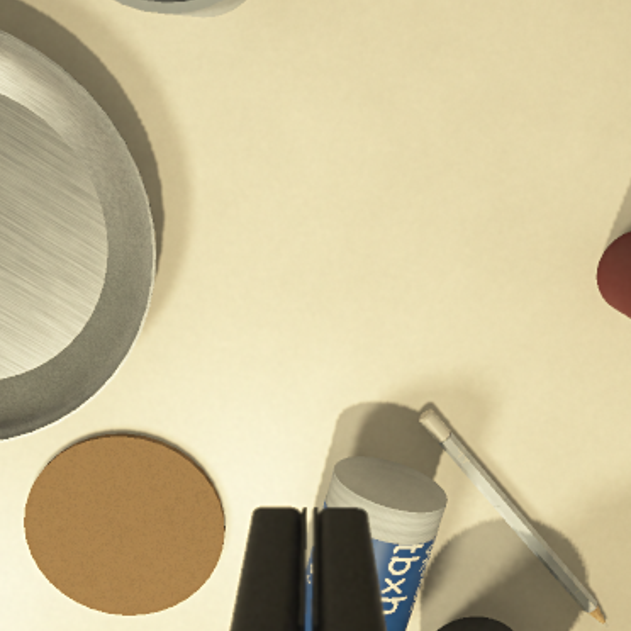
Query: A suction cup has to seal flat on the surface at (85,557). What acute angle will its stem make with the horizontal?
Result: ~90°
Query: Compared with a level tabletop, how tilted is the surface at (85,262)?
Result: ~0°
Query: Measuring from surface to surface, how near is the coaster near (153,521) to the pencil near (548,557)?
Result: ~0.10 m
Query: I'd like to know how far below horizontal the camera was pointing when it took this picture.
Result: ~77°
